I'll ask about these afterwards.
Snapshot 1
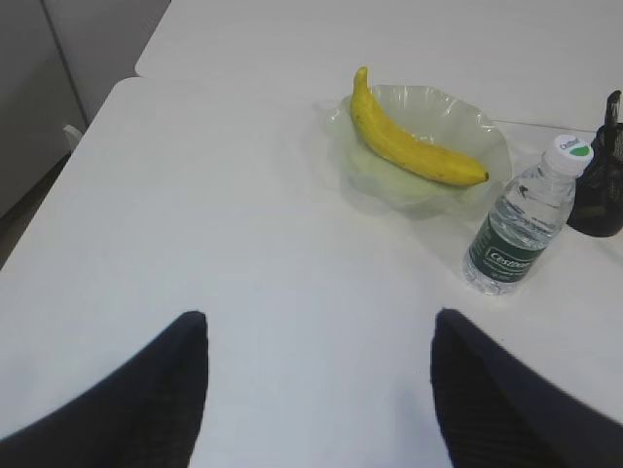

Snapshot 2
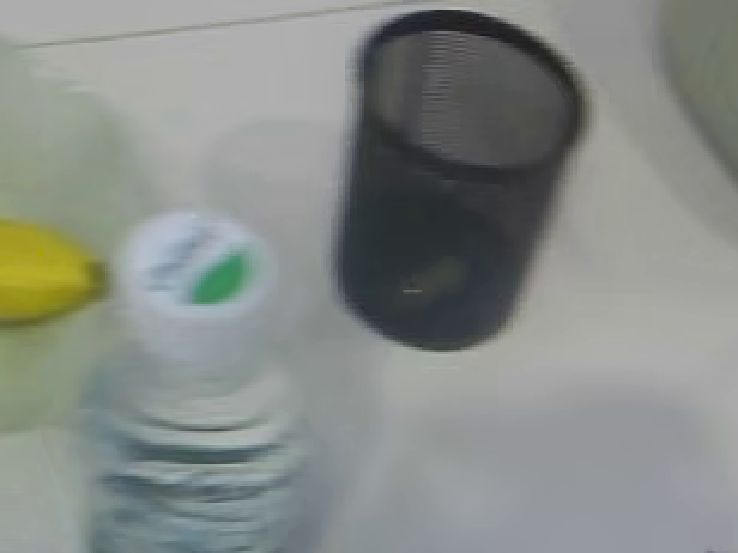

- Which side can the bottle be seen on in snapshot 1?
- Right
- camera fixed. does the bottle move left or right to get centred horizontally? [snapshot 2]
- Right
